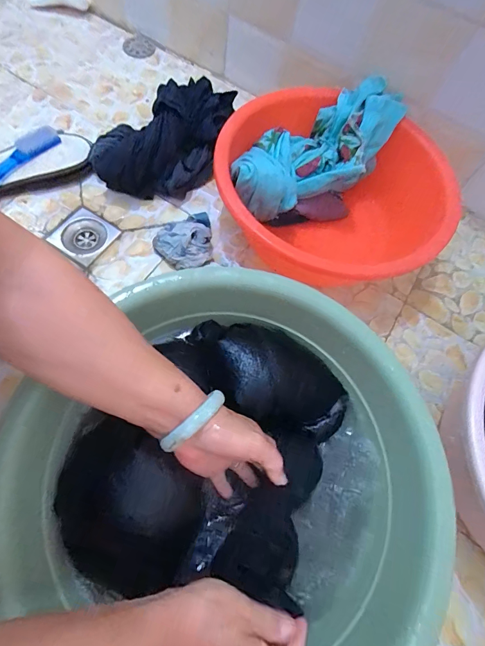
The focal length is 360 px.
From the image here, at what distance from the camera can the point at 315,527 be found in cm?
43.0

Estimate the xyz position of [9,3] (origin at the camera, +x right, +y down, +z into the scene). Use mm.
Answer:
(-515, -708, 761)

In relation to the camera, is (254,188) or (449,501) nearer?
(449,501)

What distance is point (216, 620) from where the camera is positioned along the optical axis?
0.31m

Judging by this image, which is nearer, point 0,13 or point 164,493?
point 164,493

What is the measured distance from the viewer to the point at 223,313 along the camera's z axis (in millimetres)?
482

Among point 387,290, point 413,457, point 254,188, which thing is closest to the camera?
point 413,457

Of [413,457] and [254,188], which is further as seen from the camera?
[254,188]

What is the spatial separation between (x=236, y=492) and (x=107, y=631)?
7.60 inches

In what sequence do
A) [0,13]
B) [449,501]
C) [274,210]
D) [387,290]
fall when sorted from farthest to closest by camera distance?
1. [0,13]
2. [387,290]
3. [274,210]
4. [449,501]

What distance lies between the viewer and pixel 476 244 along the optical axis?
0.73m

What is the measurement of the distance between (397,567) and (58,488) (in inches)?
14.42

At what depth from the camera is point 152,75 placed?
2.483 feet

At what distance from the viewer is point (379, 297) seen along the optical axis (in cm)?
65.5

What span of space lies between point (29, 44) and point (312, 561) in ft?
3.48

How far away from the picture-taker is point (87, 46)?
0.76 metres

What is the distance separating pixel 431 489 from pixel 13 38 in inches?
42.82

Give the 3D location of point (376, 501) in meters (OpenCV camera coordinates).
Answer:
(0.156, 0.209, 0.437)

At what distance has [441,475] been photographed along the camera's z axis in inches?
15.17

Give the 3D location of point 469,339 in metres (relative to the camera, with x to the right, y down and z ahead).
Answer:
(0.398, 0.028, 0.648)

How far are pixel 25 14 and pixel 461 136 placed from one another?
3.119ft

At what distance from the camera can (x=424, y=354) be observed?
62.8 cm

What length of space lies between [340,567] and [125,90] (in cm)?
89.6
